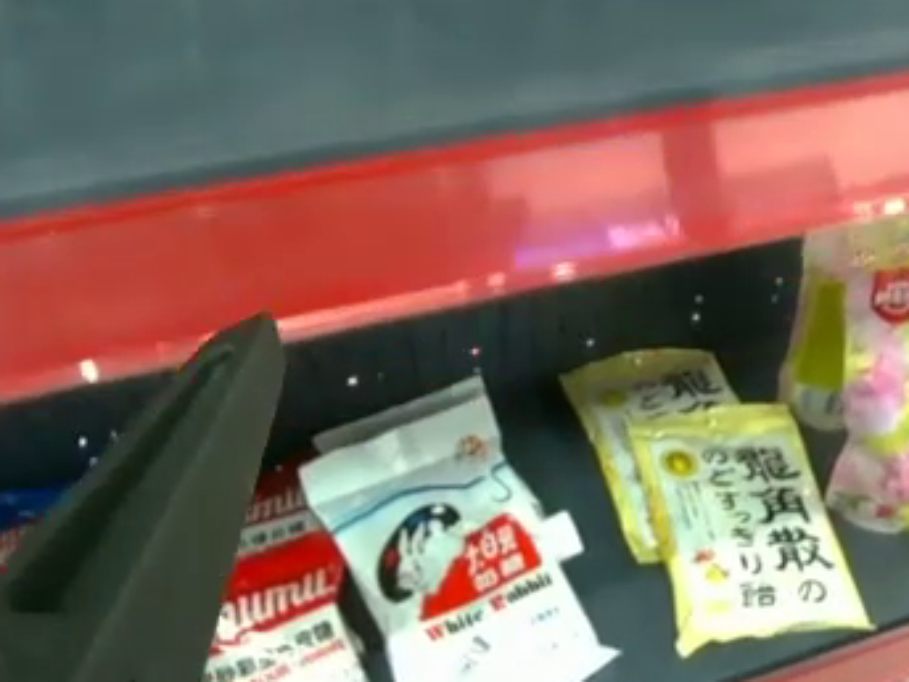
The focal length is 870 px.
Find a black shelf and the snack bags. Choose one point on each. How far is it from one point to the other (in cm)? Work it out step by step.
Black shelf: pixel (506, 202), depth ≈ 22.1 cm
Snack bags: pixel (743, 532), depth ≈ 59.9 cm
Offset across the image ≈ 20.6 cm
Depth offset = 59.9 - 22.1 = 37.8 cm
Straight-line distance = √(offset across the image² + depth offset²) = √(20.6² + 37.8²) = 43.0 cm
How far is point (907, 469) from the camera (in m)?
0.59
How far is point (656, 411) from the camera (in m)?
0.68
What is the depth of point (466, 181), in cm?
21.6
